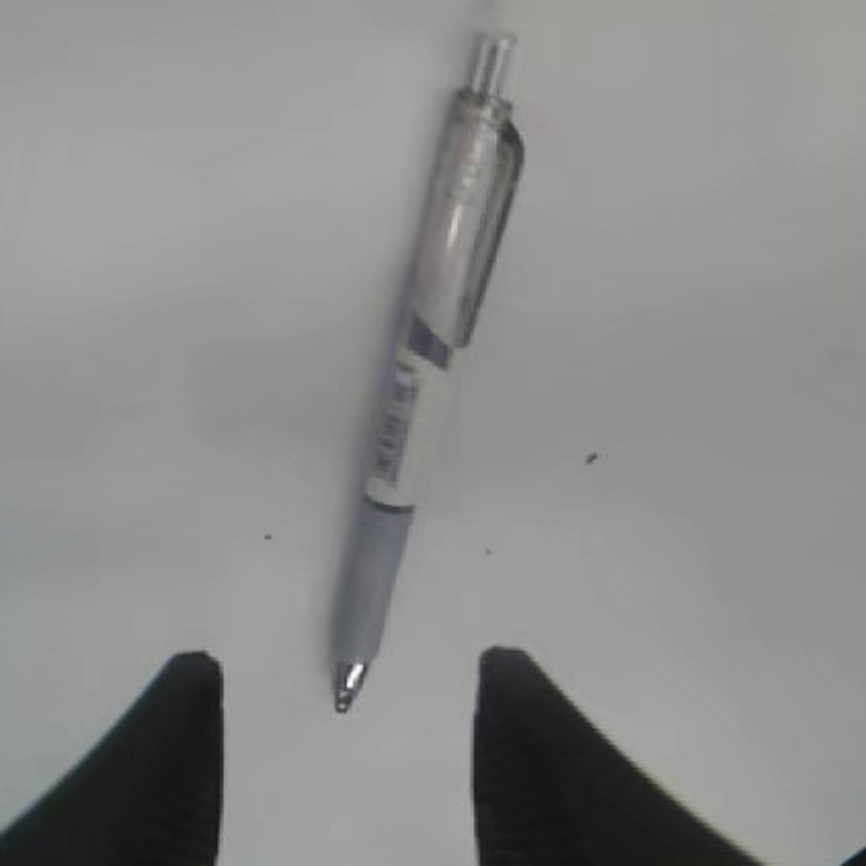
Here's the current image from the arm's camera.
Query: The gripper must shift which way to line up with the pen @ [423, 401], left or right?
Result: Right.
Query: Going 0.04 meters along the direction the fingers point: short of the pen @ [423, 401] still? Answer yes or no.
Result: Yes.
